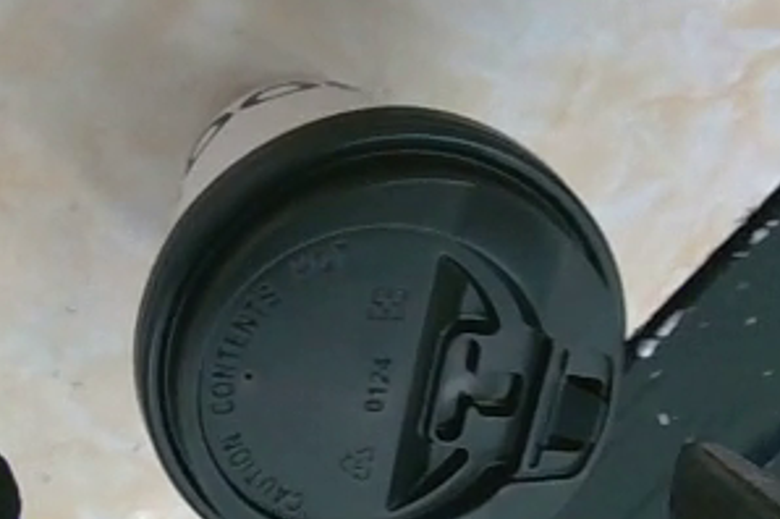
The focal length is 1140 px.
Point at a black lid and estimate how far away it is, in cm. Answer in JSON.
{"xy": [383, 313], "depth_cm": 19.0}
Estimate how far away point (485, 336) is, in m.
0.197
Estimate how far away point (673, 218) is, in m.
0.328
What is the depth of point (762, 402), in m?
0.356
